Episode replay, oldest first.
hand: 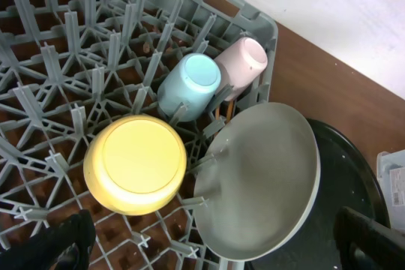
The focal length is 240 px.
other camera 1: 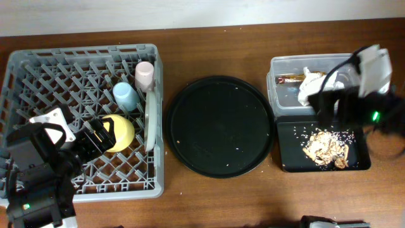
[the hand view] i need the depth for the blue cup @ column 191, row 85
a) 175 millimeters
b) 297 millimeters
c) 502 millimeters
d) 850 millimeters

b)

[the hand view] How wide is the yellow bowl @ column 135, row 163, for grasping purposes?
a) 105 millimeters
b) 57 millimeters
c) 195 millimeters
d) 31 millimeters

a)

